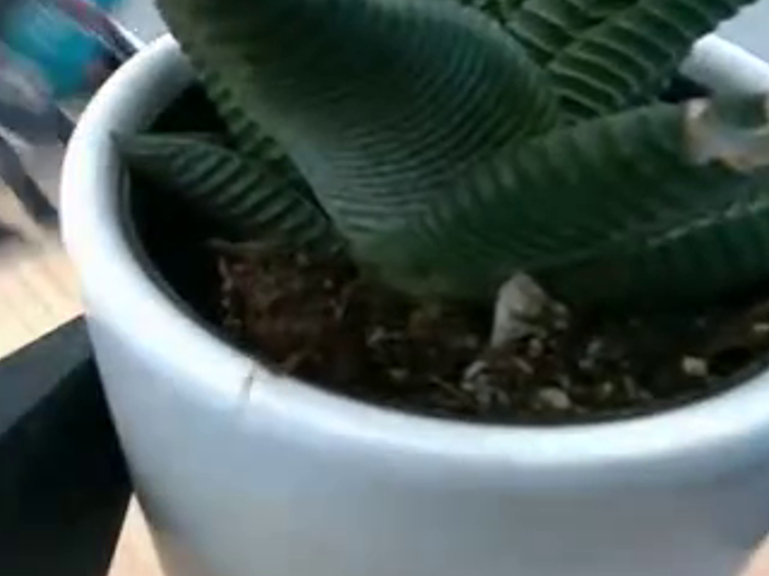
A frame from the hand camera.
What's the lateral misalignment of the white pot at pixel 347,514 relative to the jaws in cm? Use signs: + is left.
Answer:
1.2
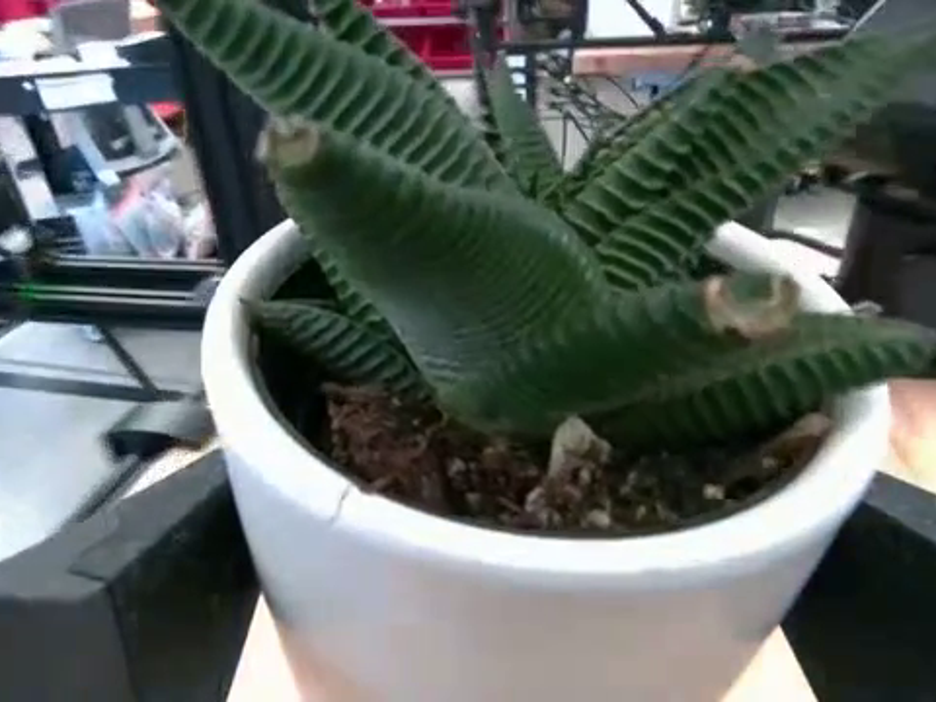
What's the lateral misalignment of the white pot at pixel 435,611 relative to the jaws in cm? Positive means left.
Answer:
1.2
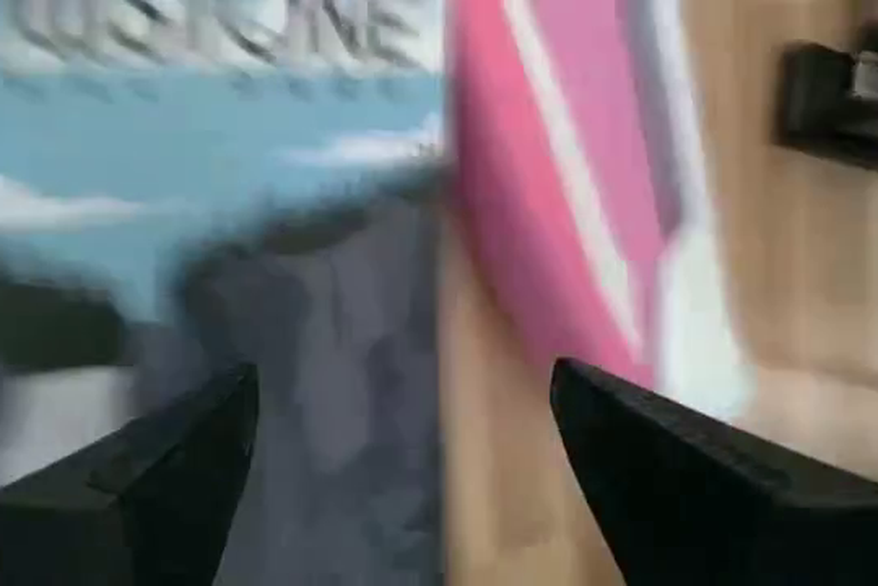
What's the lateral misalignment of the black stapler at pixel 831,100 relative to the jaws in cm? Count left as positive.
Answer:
-17.2
